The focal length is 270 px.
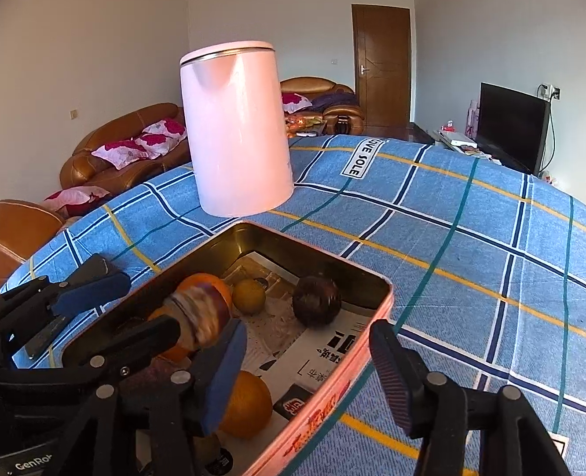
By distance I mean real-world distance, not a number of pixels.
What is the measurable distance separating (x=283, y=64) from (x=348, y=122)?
5.238ft

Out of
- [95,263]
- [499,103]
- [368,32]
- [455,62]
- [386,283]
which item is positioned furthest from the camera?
[368,32]

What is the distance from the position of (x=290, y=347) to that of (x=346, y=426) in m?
0.07

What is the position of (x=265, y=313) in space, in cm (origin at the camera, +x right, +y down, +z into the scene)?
(-2.2, 5.9, 20.7)

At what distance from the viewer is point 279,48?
3.34 meters

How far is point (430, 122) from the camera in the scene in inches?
120.25

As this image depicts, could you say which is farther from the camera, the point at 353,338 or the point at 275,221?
the point at 275,221

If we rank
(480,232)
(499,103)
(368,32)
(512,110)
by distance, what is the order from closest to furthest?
(480,232) < (512,110) < (499,103) < (368,32)

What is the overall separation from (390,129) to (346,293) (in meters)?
4.21

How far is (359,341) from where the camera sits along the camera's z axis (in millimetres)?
128

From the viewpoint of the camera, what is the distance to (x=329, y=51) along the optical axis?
332.0 cm

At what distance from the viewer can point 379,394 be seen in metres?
0.14

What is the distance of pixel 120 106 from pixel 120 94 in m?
0.16

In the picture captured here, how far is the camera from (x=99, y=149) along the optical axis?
1.81 meters

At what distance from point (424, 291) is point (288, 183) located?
23.0cm

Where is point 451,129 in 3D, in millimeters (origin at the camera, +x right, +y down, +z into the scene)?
(1332, -950, 1895)

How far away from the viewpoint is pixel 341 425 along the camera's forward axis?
0.427 ft

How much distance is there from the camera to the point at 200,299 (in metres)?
0.17

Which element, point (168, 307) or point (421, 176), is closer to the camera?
point (168, 307)

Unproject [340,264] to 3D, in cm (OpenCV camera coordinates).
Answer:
(3.3, 1.9, 18.7)

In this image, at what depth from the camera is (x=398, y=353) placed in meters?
0.08

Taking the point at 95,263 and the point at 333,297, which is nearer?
the point at 333,297

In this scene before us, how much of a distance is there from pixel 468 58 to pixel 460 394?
9.481 feet
